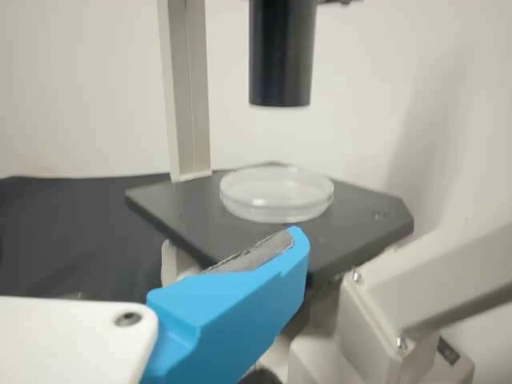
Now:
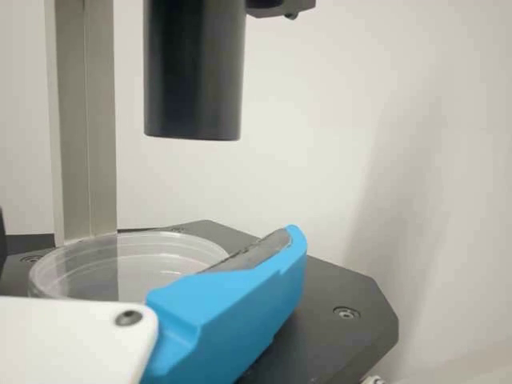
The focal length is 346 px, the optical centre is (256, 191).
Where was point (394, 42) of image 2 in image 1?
[406, 68]
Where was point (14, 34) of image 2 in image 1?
[97, 58]
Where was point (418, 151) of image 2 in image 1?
[425, 151]
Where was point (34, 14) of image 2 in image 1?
[113, 41]
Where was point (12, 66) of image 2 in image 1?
[95, 84]
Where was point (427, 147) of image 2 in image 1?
[432, 148]
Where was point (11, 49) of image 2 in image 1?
[95, 70]
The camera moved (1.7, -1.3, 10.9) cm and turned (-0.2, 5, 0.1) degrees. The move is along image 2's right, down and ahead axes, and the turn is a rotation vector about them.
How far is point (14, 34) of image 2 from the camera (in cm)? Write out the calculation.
Same point in image 1: (97, 58)
Lens distortion: small
Corrected for the turn = (97, 58) rotated by (0.2, -5, -0.1) degrees = (58, 51)
Shift in x = 58 - 14 = 44 px
Pixels from centre = 58 - 256 = -198 px
Depth = (focal length × move right - pixels from centre × move ahead) / shift = (346 × 1.7 - (-198) × 10.9) / 44 = (588.2 - (-2158.2)) / 44 = 2746.4 / 44 = 62.4 cm
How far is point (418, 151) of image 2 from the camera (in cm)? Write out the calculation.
Same point in image 1: (425, 151)
Lens distortion: small
Corrected for the turn = (425, 151) rotated by (0.2, -5, -0.1) degrees = (389, 151)
Shift in x = 389 - 418 = -29 px
Pixels from centre = 389 - 256 = 133 px
Depth = (focal length × move right - pixels from centre × move ahead) / shift = (346 × 1.7 - 133 × 10.9) / (-29) = (588.2 - 1449.7) / (-29) = -861.5 / (-29) = 29.7 cm
